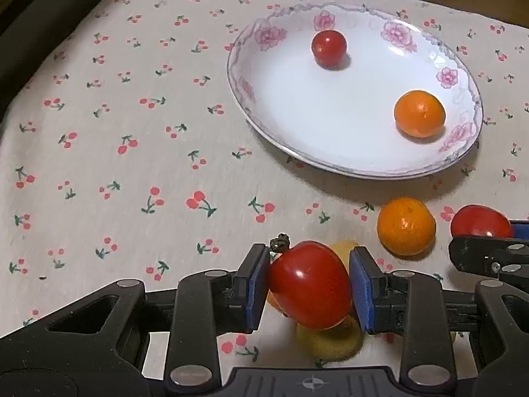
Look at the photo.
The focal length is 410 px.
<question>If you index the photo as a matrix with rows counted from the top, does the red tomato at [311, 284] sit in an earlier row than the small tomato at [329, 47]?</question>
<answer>No</answer>
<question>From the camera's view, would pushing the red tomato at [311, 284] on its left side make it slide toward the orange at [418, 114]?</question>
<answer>Yes</answer>
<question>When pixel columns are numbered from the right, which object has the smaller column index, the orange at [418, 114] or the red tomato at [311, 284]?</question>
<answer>The orange</answer>
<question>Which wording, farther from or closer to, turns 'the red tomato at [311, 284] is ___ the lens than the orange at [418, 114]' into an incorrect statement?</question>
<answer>Farther from</answer>
